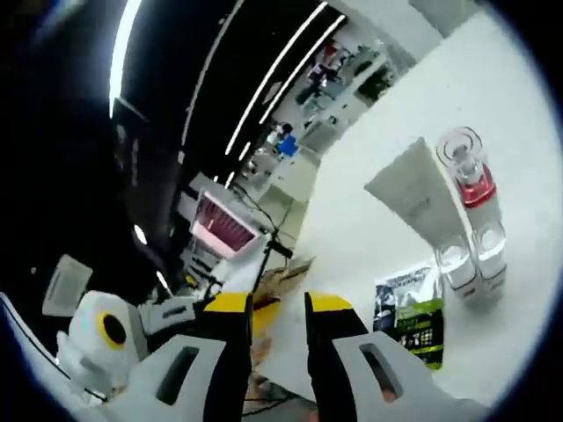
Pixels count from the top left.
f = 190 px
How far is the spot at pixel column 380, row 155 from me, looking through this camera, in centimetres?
50.1
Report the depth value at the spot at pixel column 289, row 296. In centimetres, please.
51.3
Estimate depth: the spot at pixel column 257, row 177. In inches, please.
193.6
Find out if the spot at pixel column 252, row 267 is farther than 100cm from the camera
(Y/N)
N
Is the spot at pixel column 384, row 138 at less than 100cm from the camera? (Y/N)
Y
